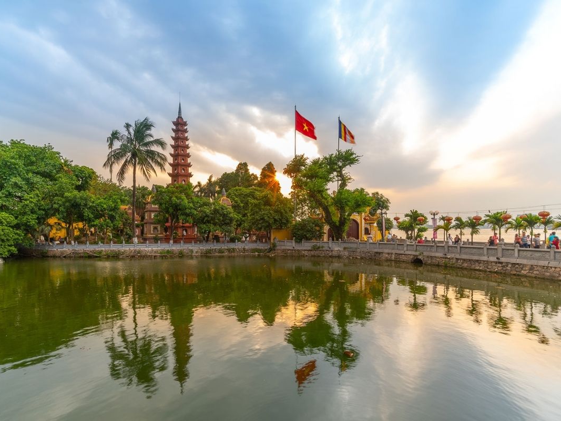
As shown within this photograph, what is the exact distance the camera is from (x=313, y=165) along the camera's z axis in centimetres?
3171

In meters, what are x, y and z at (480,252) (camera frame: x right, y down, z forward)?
(14.05, 2.99, 21.30)

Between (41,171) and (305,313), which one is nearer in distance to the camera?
(305,313)

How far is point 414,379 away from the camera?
6.29 meters

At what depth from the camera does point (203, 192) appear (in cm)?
5656

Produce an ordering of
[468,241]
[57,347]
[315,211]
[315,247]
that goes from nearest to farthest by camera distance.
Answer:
[57,347] → [468,241] → [315,247] → [315,211]

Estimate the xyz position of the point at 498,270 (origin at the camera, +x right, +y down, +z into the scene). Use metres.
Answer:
(14.21, 3.95, 19.82)

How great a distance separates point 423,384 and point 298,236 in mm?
28498

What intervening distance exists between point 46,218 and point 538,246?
41698 millimetres

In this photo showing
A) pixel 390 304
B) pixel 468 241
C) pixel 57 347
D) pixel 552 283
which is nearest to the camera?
pixel 57 347

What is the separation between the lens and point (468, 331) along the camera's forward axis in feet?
30.3

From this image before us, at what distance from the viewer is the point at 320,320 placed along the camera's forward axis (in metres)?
10.3

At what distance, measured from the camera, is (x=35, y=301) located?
12.1 m

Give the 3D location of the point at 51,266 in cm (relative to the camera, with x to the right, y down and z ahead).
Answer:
(-1833, 445, 2296)

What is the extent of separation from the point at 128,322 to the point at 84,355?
255 centimetres

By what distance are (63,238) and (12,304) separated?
1216 inches

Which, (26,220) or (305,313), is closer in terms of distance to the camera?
(305,313)

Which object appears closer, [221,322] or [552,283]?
[221,322]

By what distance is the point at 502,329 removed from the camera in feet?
30.9

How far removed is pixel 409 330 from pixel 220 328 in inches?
233

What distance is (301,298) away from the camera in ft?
44.1

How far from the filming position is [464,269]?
21851 millimetres

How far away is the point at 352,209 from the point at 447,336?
23095 millimetres
